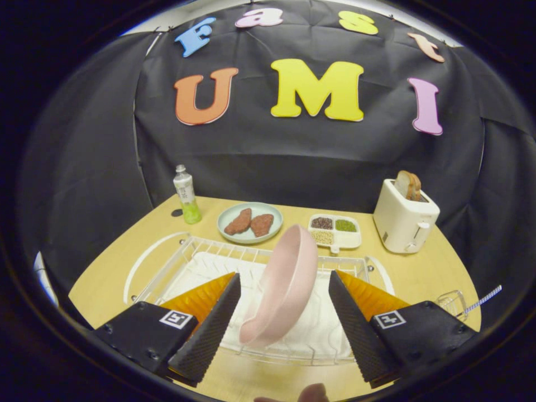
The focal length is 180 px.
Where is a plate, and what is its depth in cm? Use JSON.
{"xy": [261, 208], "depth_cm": 64.1}
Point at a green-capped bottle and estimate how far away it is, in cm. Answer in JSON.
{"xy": [184, 179], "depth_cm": 47.6}
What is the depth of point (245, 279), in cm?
34.9
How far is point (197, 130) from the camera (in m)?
0.64
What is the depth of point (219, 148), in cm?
68.2
